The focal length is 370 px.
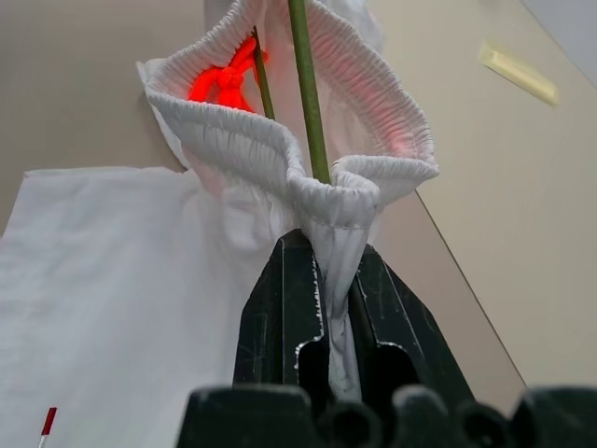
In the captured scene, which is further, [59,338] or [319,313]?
[59,338]

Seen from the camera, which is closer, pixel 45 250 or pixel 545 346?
pixel 45 250

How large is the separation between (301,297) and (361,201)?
0.065 ft

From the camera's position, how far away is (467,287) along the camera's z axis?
0.30 m

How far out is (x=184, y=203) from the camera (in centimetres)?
26.1

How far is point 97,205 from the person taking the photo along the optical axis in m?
0.24

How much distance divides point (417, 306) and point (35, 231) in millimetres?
241

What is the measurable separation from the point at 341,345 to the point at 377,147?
8.1 cm

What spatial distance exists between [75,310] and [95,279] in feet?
0.07

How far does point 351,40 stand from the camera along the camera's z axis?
12.2cm

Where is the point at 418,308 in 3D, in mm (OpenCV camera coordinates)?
(22, 15, 65)

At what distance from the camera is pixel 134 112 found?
0.940 feet

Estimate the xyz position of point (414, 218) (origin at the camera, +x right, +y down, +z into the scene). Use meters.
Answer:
(0.104, -0.004, 0.322)

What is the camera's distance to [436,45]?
1.534 ft

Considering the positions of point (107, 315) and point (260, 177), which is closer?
point (260, 177)

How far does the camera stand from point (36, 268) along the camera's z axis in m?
0.21

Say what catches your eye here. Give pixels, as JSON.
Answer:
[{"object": "red cord", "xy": [223, 79]}]

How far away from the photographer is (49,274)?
21.5 cm
